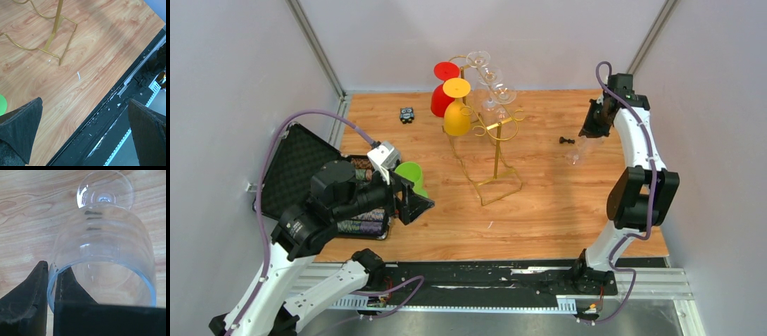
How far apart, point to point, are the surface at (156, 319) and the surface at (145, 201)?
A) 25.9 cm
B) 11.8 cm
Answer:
A
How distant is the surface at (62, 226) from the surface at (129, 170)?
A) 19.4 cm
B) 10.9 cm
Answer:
B
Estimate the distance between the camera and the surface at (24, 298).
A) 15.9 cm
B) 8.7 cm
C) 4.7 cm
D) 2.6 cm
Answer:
B
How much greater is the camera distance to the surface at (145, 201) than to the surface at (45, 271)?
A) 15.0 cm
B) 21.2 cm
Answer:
A
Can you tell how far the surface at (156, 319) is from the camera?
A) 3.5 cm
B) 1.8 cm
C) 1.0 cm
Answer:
A
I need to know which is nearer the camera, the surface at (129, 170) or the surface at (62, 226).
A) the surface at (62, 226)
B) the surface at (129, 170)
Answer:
B
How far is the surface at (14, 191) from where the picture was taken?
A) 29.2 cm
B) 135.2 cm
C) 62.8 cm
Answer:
A
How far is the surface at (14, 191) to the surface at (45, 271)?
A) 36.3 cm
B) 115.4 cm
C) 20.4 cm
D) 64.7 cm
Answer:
C
